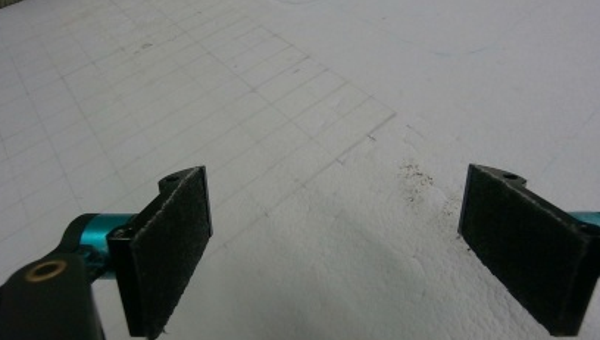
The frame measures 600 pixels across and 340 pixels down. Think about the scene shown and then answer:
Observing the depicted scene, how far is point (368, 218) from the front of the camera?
149 millimetres

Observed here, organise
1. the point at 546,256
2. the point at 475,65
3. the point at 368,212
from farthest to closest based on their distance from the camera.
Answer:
the point at 475,65 > the point at 368,212 > the point at 546,256

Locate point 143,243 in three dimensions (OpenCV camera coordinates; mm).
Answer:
(-32, 15, 66)

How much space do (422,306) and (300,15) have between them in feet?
0.743

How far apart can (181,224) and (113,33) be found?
25.8 centimetres

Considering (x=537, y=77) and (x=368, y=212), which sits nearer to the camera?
(x=368, y=212)

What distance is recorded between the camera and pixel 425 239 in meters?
0.140

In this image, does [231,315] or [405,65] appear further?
[405,65]

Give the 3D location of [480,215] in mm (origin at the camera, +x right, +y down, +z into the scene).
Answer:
(52, 13, 92)

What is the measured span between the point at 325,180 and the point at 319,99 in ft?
0.197

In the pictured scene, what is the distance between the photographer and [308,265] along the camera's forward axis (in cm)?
13.9

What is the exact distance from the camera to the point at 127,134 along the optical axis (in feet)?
0.641

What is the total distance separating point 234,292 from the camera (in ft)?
0.442

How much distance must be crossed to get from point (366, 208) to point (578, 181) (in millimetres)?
100

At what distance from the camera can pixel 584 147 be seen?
0.159m

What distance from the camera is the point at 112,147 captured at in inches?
7.50

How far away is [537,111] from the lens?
0.176 metres

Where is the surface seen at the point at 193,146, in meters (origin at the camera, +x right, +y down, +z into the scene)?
(-0.062, -0.014, 0.185)

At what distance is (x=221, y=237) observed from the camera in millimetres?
150

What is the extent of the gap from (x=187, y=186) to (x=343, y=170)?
0.094 metres

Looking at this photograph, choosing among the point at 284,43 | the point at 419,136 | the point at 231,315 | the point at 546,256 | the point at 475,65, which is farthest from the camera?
the point at 284,43

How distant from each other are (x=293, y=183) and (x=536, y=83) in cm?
15.7

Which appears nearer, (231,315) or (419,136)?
(231,315)
